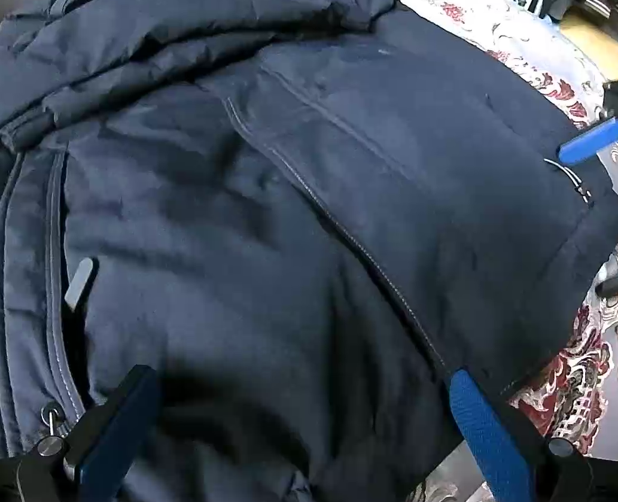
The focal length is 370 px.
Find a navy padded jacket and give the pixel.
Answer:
(275, 195)

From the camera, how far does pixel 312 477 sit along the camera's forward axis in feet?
0.384

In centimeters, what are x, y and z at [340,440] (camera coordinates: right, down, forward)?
(1.2, 7.3, 12.7)

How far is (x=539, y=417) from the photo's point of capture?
0.566 ft

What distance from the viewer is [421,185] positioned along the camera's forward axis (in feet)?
0.640

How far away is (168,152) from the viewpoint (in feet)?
0.609

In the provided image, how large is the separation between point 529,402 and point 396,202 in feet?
0.472

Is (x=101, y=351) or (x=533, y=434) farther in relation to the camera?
(x=101, y=351)

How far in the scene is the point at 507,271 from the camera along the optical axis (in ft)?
0.594

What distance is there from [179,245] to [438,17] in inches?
16.65

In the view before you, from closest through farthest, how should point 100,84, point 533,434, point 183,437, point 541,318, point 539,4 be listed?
point 533,434, point 183,437, point 541,318, point 100,84, point 539,4

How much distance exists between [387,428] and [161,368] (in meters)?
0.093

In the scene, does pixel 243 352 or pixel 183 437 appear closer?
pixel 183 437

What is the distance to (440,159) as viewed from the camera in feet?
0.678

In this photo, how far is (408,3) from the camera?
380 millimetres

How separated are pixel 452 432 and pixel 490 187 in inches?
5.64

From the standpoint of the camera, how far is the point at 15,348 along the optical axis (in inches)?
4.36

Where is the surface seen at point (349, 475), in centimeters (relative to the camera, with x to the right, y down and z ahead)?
(1.6, 8.7, 12.3)
